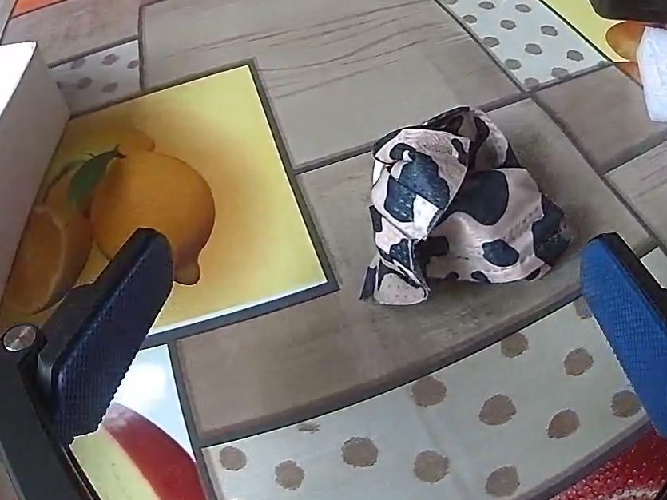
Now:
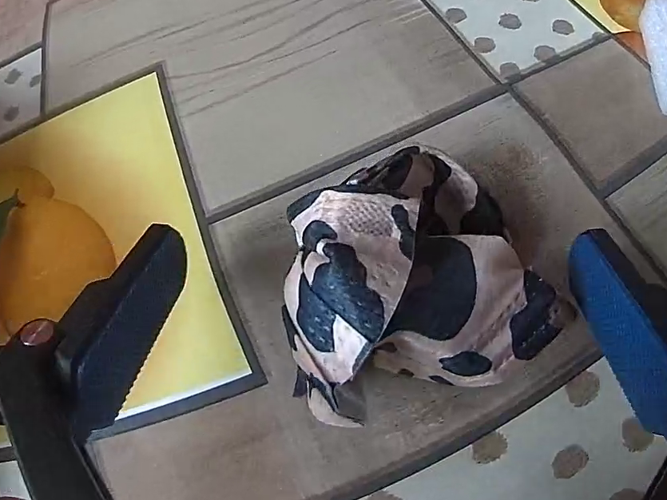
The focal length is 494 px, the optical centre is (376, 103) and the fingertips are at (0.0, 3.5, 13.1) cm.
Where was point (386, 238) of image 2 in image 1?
[448, 155]
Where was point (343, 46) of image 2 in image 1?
[402, 58]
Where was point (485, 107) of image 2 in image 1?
[512, 106]
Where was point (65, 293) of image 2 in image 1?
[165, 223]
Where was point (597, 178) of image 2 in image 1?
[597, 160]
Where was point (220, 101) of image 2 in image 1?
[303, 89]
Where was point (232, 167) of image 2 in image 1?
[315, 135]
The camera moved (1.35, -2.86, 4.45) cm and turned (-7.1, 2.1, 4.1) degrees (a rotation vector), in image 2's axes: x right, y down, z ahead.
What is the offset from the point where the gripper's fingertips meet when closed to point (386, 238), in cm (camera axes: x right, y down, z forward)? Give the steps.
Match in image 1: (448, 155)
Lens distortion: small
With the camera's turn undone = (448, 155) rotated by (7.1, -2.1, -4.1) degrees = (431, 89)
Disparity in y = 89 − 238 = -149 px
Pixels from centre = 89 − 103 = -14 px
Depth = (focal length × move down − pixels from centre × move ahead) / disparity = (494 × (-2.86) − (-14) × 4.45) / (-149) = (-1412.84 − (-62.3)) / (-149) = -1350.54 / (-149) = 9.1 cm
Right of the camera = (x − centre x) × depth / focal length = (386 − 376) × 9.1 / 494 = 0.2 cm
Down from the camera = (y − centre y) × depth / focal length = (238 − 103) × 9.1 / 494 = 2.5 cm
From the fingertips = (right, down, depth) − fingertips = (0.2, 2.5, 9.1) − (0.0, 3.5, 13.1) = (0.2, -1.0, -4.0) cm
Between the fingers? no
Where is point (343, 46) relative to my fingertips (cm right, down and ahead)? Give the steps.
Match in image 1: (402, 58)
Lens distortion: small
With the camera's turn undone = (402, 58) rotated by (7.1, -2.1, -4.1) degrees = (379, -6)
Disparity in y = -6 − 46 = -52 px
Pixels from centre = -6 − 103 = -109 px
Depth = (focal length × move down − pixels from centre × move ahead) / disparity = (494 × (-2.86) − (-109) × 4.45) / (-52) = (-1412.84 − (-485.05)) / (-52) = -927.79 / (-52) = 17.8 cm
Right of the camera = (x − centre x) × depth / focal length = (343 − 376) × 17.8 / 494 = -1.2 cm
Down from the camera = (y − centre y) × depth / focal length = (46 − 103) × 17.8 / 494 = -2.1 cm
From the fingertips = (right, down, depth) − fingertips = (-1.2, -2.1, 17.8) − (0.0, 3.5, 13.1) = (-1.2, -5.6, 4.7) cm
Between the fingers? no
